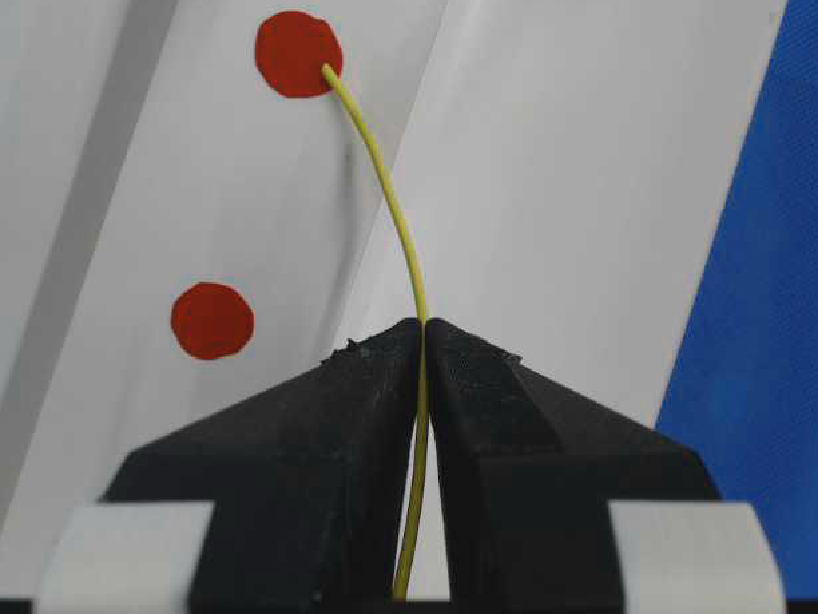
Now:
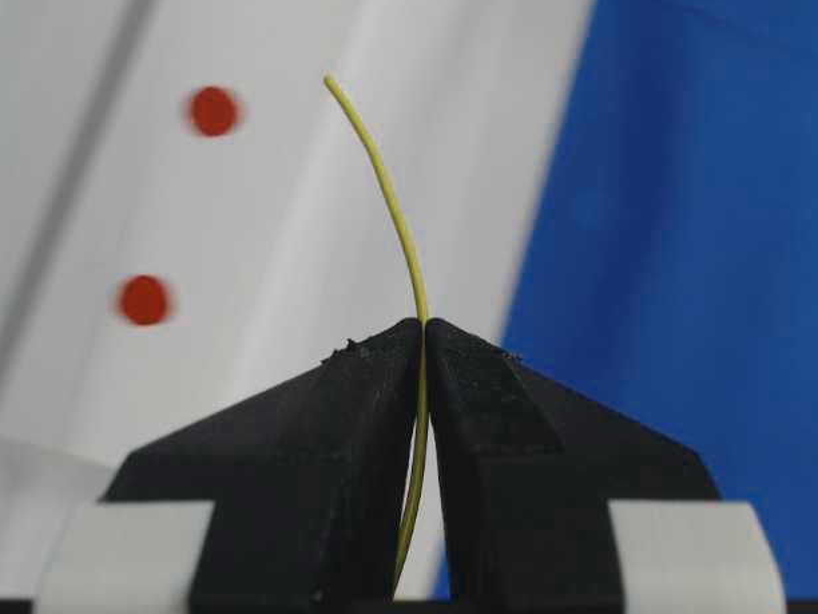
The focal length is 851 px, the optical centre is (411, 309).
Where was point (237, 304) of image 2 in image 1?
hidden
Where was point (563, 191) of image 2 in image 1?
[699, 375]
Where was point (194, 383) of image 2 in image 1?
out of view
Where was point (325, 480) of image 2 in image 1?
on the gripper
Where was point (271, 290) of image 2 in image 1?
hidden
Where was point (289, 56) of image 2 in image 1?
[329, 234]
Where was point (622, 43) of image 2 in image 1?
[804, 163]
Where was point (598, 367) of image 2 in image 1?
hidden
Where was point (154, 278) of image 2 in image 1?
hidden
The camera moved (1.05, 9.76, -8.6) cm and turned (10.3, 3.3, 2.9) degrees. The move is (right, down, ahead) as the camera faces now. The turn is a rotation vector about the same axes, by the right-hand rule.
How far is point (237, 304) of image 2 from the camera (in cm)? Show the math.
In image 1: hidden, so can't triangulate
Estimated depth ≈ 25.7 cm
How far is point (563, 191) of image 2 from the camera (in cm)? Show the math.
In image 1: (699, 375)
Lens distortion: small
Without the rotation = (699, 375) rotated by (-10.3, -3.3, -2.9) degrees = (660, 516)
Disparity in y = 516 − 191 = 325 px
Pixels from centre = 516 − 309 = 207 px
Depth = (focal length × move down − pixels from centre × move ahead) / disparity = (851 × 9.76 − 207 × (-8.6)) / 325 = (8305.76 − (-1780.2)) / 325 = 10085.96 / 325 = 31.0 cm
